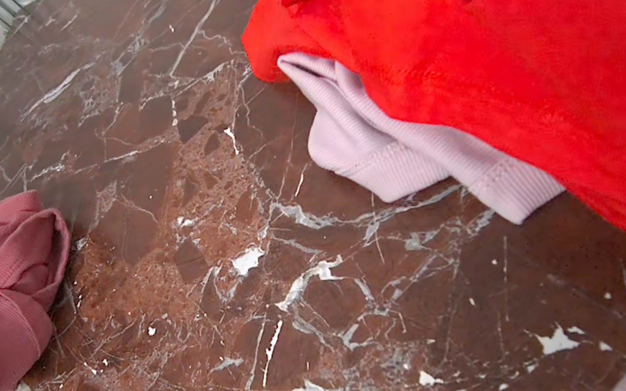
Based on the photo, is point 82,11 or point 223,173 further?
point 82,11

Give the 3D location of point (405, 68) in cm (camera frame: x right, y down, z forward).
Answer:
(3.5, -4.6, 20.3)

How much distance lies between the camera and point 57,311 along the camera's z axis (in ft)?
1.140

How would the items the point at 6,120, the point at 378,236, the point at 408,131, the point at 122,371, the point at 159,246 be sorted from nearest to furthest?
the point at 408,131 < the point at 378,236 < the point at 122,371 < the point at 159,246 < the point at 6,120

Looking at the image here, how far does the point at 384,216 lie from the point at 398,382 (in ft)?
0.253

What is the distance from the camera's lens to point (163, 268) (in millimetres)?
314

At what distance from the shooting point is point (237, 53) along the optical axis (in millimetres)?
378

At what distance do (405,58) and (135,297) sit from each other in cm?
22.4

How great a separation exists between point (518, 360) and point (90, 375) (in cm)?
25.6

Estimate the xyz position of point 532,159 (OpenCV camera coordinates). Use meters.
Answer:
(0.072, -0.010, 0.179)

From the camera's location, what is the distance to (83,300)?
338 millimetres

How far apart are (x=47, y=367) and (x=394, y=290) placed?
261mm

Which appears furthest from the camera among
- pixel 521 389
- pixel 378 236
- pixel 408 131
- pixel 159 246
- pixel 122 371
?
pixel 159 246

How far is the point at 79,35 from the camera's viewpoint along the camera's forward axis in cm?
54.3

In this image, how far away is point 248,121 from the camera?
33.7cm

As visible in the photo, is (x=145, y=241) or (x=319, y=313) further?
(x=145, y=241)

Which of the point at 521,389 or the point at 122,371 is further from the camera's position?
the point at 122,371

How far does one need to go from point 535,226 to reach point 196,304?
7.23 inches

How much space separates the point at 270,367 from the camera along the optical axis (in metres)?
0.246

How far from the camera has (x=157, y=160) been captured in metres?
0.369

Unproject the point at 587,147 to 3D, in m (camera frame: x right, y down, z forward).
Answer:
(0.081, -0.013, 0.162)

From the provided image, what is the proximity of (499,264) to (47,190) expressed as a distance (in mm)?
396

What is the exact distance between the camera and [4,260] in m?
0.325
